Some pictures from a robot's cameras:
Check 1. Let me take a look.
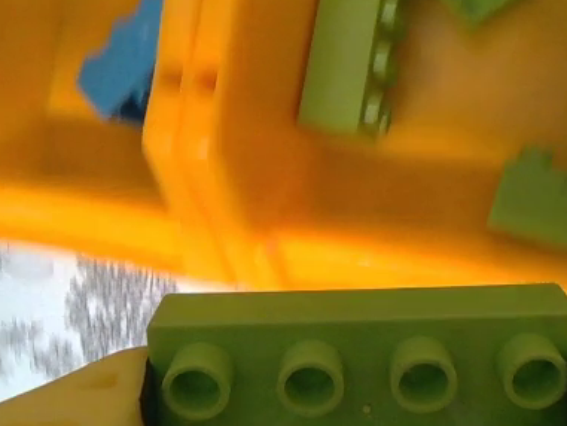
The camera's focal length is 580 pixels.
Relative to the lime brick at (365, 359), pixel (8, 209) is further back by 12.3 centimeters.
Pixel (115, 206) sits 18.8 centimeters from the camera.
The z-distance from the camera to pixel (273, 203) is 17.2 centimeters.
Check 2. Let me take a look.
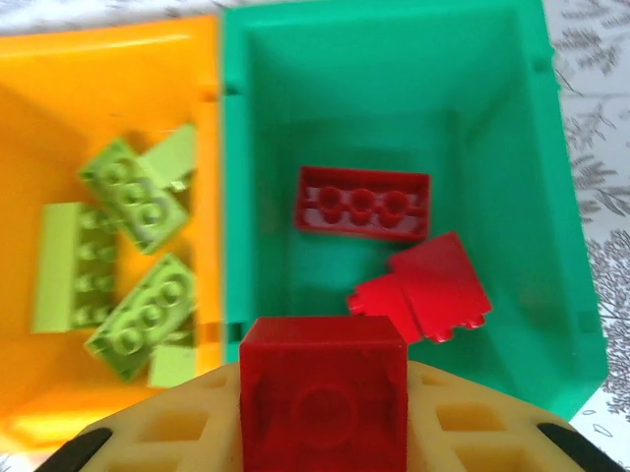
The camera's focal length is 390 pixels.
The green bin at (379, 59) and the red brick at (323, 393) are 14.5 centimeters apart.
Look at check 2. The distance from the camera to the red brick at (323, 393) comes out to 7.2 centimeters.
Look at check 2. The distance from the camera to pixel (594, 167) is 20.3 centimeters.
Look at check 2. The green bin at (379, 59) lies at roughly 16.6 centimeters from the camera.
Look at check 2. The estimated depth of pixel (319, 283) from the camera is 20.4 centimeters.
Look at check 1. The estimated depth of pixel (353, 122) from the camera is 17.0 centimeters.
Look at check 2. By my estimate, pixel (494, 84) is 15.4 centimeters from the camera.
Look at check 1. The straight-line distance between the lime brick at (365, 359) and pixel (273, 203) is 9.2 centimeters.
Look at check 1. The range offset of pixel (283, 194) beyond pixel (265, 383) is 9.1 centimeters.
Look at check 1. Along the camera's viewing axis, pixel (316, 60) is 17.3 centimeters out.
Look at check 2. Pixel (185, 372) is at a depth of 17.2 centimeters.
